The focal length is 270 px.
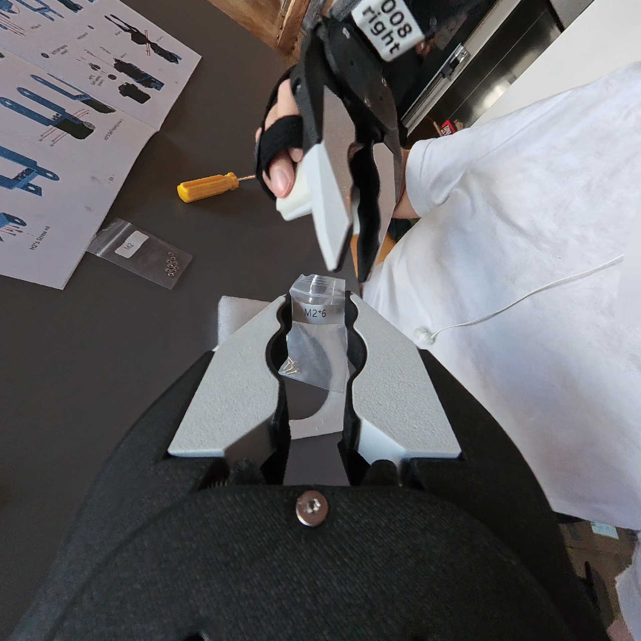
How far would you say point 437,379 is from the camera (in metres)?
0.08

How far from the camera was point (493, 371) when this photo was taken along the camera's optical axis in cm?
23.0

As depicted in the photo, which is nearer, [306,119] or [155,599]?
[155,599]

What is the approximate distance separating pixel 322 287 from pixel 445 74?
5.58 m

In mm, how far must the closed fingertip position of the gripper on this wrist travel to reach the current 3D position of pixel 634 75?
332

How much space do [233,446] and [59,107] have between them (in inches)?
12.54

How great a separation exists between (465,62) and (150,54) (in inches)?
216.57

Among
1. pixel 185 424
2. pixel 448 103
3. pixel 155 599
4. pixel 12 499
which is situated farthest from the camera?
pixel 448 103

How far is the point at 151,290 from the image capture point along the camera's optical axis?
20.6 cm

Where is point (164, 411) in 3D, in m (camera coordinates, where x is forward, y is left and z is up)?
(0.073, 0.042, -0.025)

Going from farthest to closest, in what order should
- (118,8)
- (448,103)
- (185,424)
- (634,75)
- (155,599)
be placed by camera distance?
(448,103)
(118,8)
(634,75)
(185,424)
(155,599)

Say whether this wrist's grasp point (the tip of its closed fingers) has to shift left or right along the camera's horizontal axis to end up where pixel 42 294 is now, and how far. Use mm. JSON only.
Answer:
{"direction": "left", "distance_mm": 173}

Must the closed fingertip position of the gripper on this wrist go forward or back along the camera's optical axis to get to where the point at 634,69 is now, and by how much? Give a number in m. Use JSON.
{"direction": "forward", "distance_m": 0.076}

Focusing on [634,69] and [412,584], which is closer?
[412,584]

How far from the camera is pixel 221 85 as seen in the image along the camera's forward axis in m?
0.38

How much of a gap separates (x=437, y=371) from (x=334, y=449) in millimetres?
173

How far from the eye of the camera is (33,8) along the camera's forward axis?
0.854 ft

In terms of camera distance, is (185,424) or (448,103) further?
(448,103)

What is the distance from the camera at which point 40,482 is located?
0.14m

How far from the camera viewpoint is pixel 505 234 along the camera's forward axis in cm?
24.5

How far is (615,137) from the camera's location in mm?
218

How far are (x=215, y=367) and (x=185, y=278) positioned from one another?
0.17 metres

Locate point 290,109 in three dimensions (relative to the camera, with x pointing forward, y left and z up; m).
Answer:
(0.169, 0.019, 0.132)

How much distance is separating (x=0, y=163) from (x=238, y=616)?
29.4 cm

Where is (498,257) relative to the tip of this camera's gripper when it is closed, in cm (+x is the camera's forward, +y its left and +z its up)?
(9.3, -16.3, 4.3)

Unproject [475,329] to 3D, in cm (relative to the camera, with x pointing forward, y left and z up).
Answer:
(24.1, -13.9, -0.8)

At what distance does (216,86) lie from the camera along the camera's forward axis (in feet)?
1.23
